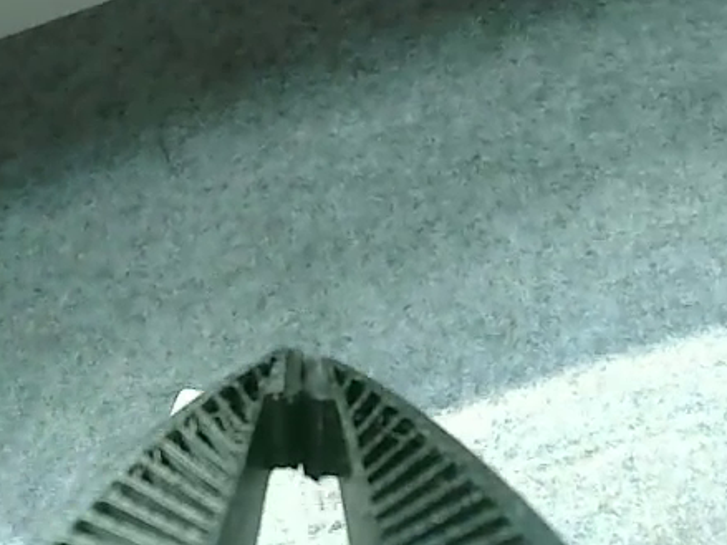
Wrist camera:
[request] I'm trying to tell which is farther from the camera, pixel (270,539) or pixel (396,77).
A: pixel (396,77)
B: pixel (270,539)
[reply] A
[request] Where along the depth axis is pixel (608,81), counting from the camera?
A: 0.240 m
B: 0.165 m
C: 0.513 m
D: 0.351 m
[reply] D
[request] Say the depth of pixel (75,196).
A: 0.182 m
B: 0.389 m
[reply] B
